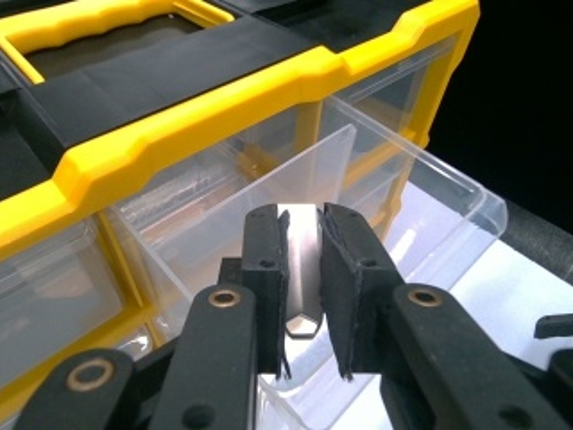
When you look at this photo, can you tell me which of the two, the spot at (x=555, y=95) or the spot at (x=239, y=208), is positioned farther away from the camera that took it? Use a full sentence.
Of the spot at (x=555, y=95) and the spot at (x=239, y=208), the camera is farther from the spot at (x=555, y=95).
the spot at (x=299, y=253) vs the spot at (x=350, y=36), which is further away
Use a full sentence.
Between the spot at (x=299, y=253) and the spot at (x=350, y=36), the one lying at greater depth is the spot at (x=350, y=36).
Distance of the spot at (x=446, y=61) from the lens? Use a full sentence.
The distance between the lens and the spot at (x=446, y=61) is 0.271 m.
Report the depth value at the spot at (x=248, y=68). Use a full sentence.
Looking through the camera, the spot at (x=248, y=68) is about 0.170 m away.
From where this photo was taken, how far away is the spot at (x=162, y=31)? Use a full sentence.
From the look of it, the spot at (x=162, y=31) is 0.226 m from the camera.
